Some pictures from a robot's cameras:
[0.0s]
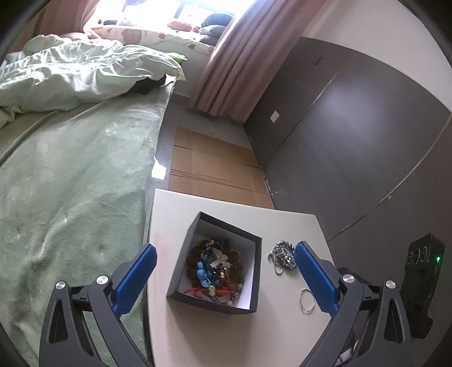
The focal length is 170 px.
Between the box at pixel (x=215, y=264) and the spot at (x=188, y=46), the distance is 161 centimetres.
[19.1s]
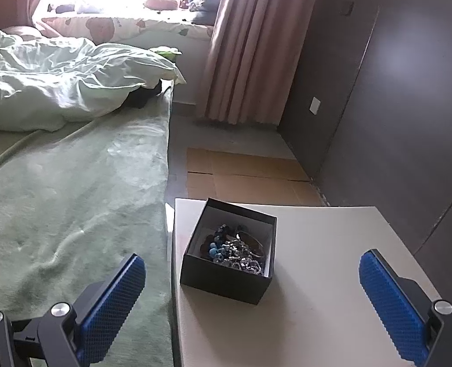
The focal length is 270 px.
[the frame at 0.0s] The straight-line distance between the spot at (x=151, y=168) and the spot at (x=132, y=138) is 9 centimetres.
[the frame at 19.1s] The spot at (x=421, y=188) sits 75 centimetres from the camera.
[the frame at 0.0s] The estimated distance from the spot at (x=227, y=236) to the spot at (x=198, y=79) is 154 centimetres.
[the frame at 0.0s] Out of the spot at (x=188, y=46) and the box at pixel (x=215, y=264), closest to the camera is the box at pixel (x=215, y=264).
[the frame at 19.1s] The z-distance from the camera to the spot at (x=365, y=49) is 102 centimetres.
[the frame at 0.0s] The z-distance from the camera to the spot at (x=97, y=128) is 30 centimetres.
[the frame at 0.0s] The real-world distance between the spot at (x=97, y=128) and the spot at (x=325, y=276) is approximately 46 centimetres.
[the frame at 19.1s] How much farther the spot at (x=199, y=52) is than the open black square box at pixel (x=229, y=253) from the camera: 128 centimetres.
